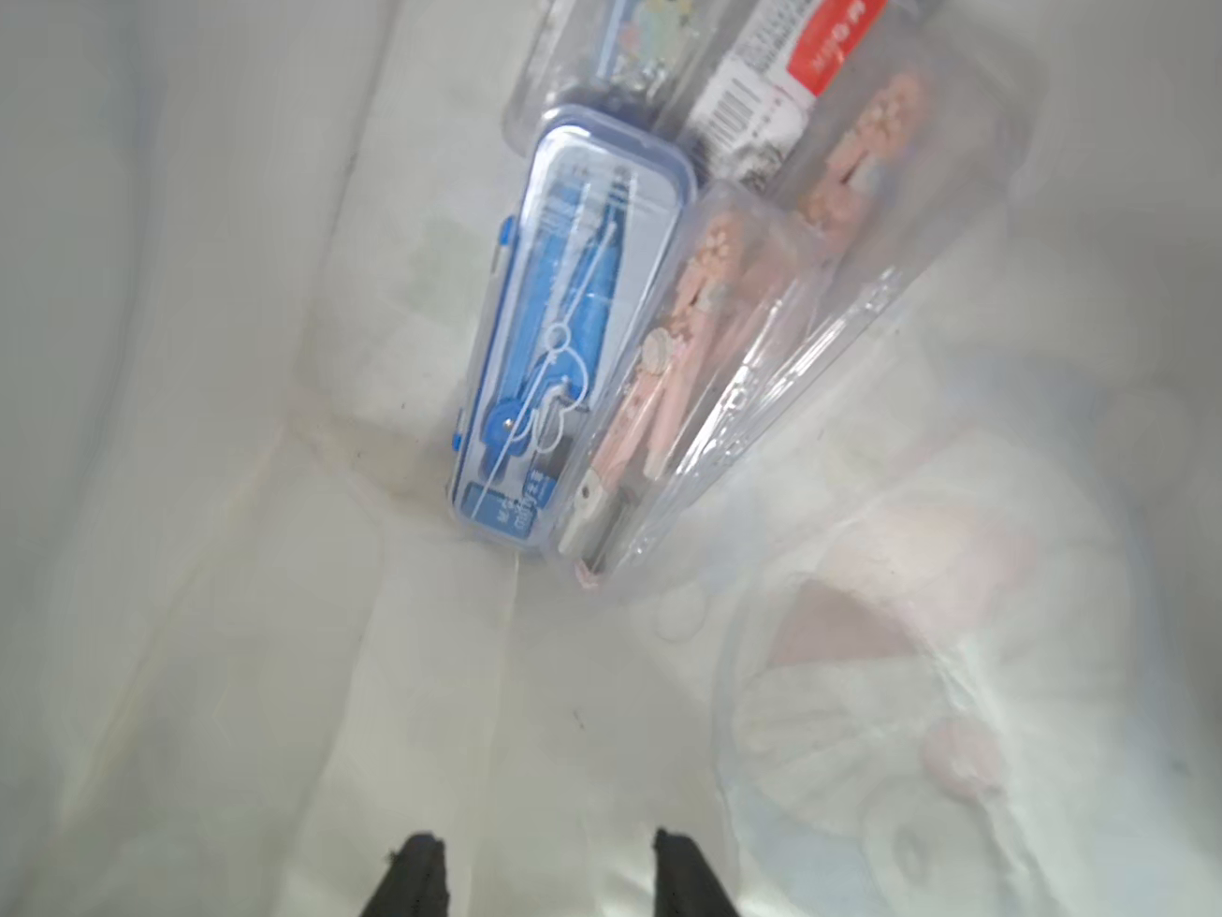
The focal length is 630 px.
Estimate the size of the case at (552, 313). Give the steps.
Real size ≈ 14.1 cm
Edges: (463, 518), (633, 128)
Apparent size = √((633 - 463)² + (518 - 128)²) = 425 px
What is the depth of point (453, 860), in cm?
20.3
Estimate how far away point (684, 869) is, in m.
0.085
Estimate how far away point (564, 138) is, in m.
0.170
